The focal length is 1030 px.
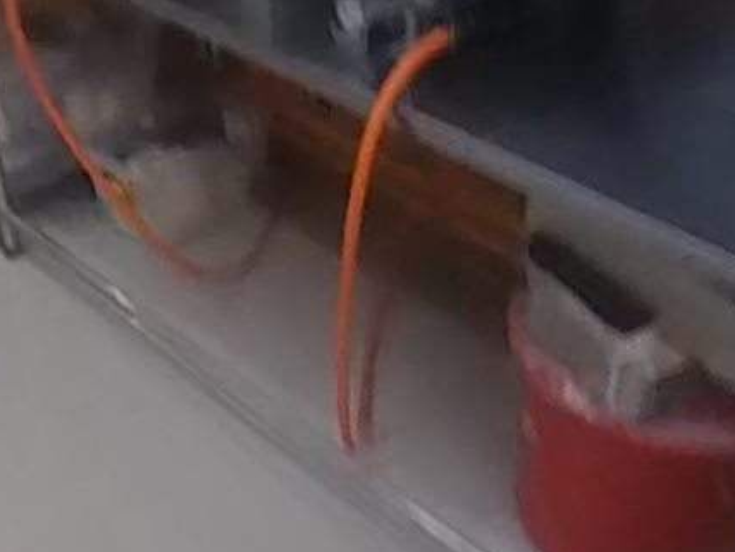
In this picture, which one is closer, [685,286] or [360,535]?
[685,286]

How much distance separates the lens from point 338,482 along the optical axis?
1928 mm

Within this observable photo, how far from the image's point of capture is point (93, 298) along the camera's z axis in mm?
2508

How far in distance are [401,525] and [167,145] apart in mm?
1225

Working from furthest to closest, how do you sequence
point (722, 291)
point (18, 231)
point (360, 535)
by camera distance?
1. point (18, 231)
2. point (360, 535)
3. point (722, 291)

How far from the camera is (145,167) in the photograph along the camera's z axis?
8.582ft

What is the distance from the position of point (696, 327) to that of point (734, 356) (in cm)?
5.9

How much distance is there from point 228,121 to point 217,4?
0.736m

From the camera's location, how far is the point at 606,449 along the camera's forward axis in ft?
5.310

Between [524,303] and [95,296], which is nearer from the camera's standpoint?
[524,303]

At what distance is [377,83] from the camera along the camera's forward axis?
1.379 metres

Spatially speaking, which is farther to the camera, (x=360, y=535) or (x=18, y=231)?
(x=18, y=231)

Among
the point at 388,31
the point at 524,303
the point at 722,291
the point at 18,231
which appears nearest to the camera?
the point at 722,291

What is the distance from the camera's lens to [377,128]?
4.277 ft

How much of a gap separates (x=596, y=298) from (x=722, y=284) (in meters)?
0.244

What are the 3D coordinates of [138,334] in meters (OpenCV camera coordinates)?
(-0.545, 0.139, 2.446)

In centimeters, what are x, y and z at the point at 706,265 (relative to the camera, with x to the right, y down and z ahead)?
(40.9, -1.3, 123.6)

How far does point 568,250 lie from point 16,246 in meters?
1.511

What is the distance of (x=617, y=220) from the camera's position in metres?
1.347

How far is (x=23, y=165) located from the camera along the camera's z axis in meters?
2.464

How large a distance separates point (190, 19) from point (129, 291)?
100.5 centimetres

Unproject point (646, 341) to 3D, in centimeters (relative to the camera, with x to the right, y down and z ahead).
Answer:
(38.5, 9.0, 141.4)

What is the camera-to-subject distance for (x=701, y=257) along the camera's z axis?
123.6 centimetres
